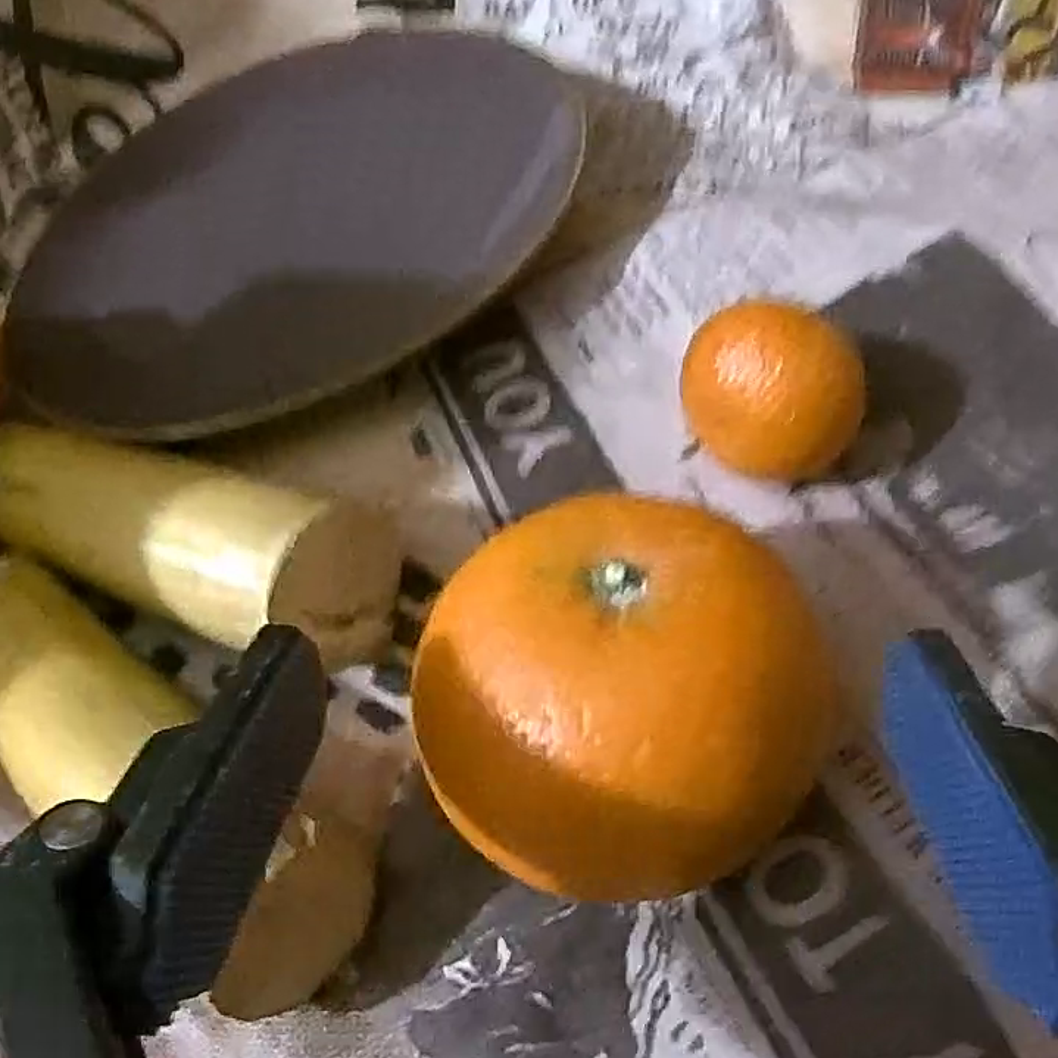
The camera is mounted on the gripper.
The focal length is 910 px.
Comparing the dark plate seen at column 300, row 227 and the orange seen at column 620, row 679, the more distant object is the dark plate.
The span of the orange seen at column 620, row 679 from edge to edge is 59 millimeters.
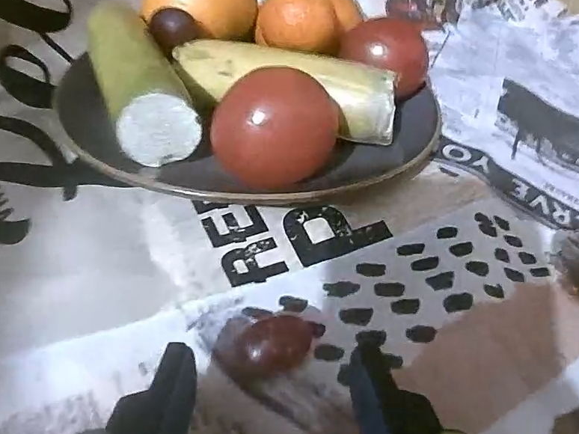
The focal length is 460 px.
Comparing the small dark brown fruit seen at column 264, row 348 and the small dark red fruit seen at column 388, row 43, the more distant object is the small dark red fruit.
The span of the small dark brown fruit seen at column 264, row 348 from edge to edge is 19 millimeters.
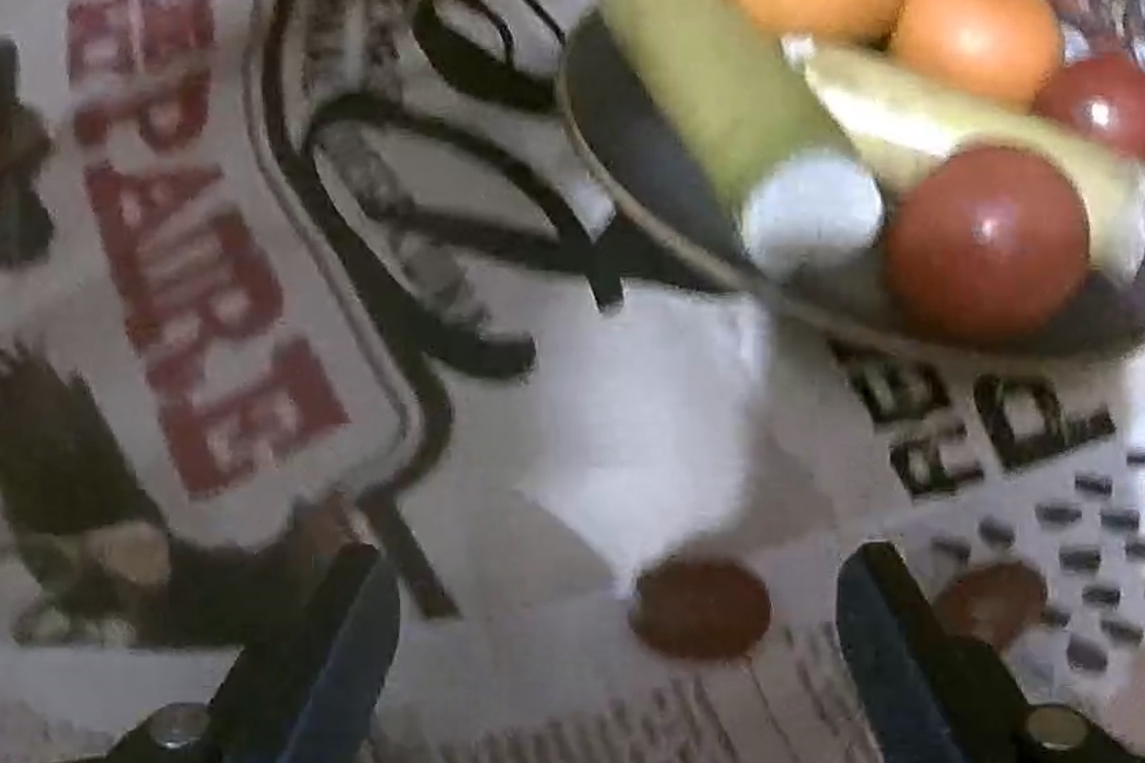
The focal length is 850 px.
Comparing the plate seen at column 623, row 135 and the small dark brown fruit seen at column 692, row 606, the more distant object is the plate.
